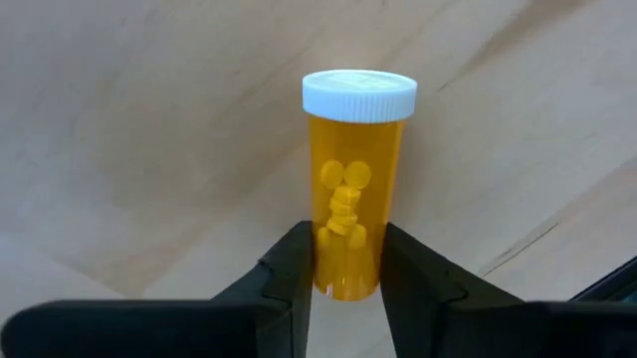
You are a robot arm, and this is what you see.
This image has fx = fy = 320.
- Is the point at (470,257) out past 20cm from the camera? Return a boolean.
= false
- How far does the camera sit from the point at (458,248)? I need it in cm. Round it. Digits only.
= 12
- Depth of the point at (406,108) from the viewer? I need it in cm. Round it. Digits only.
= 8
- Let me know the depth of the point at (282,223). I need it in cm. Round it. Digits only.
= 10
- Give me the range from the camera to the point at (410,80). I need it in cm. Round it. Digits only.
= 8
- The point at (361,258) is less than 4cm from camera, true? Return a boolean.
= false
